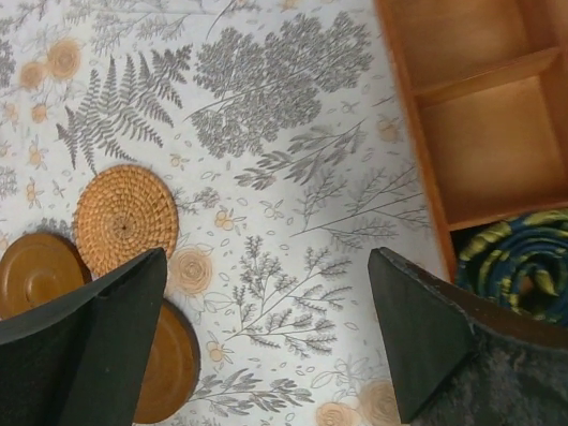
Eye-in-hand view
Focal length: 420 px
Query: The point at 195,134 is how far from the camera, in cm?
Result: The point at 195,134 lies at roughly 34.7 centimetres from the camera.
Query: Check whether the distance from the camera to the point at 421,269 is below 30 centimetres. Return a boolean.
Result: True
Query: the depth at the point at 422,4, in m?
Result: From the lens, the point at 422,4 is about 0.292 metres away.
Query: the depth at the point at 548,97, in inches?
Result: From the lens, the point at 548,97 is about 10.4 inches away.
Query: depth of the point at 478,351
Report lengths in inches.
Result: Looking through the camera, the point at 478,351 is about 2.9 inches away.
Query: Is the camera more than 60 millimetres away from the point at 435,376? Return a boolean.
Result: True
